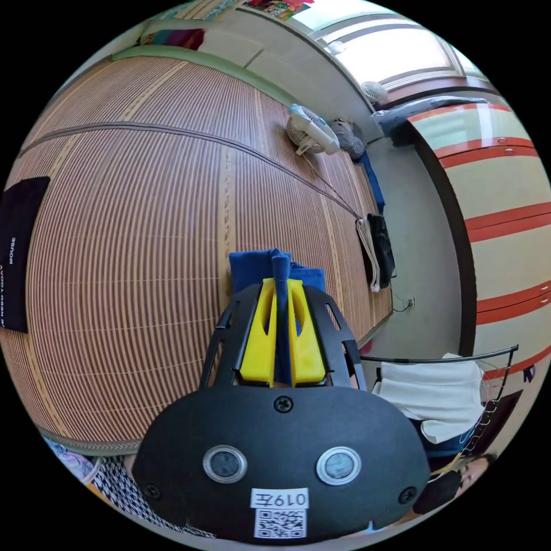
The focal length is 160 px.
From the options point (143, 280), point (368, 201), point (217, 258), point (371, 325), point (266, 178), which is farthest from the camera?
point (368, 201)

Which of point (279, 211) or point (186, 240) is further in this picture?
point (279, 211)

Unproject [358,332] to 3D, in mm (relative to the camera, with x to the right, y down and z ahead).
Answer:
(582, 376, 1064)

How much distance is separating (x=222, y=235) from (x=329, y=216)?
796 mm

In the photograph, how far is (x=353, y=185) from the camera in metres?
1.659

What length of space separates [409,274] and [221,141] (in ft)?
9.886

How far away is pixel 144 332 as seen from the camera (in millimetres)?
293

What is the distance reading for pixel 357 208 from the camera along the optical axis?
1520 mm

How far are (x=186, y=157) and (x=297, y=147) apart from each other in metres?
0.889

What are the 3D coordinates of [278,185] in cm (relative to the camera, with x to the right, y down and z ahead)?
(-0.5, -46.3, 70.1)

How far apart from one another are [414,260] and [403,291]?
562 millimetres

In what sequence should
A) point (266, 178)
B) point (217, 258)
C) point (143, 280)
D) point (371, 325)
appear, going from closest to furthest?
point (143, 280), point (217, 258), point (266, 178), point (371, 325)

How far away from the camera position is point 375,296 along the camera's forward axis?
1.440 meters

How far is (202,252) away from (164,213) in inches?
6.27

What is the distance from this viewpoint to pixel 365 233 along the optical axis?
1.331m

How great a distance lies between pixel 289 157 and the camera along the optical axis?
2.751 feet

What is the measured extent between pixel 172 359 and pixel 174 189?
481 millimetres

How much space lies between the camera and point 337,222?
3.548 ft

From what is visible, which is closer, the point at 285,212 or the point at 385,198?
the point at 285,212

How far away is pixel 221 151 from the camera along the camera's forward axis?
0.503 m

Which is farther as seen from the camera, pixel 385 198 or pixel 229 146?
pixel 385 198

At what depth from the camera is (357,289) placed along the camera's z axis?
3.757 feet

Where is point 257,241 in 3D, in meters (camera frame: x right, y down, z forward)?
(-0.079, -0.142, 0.567)
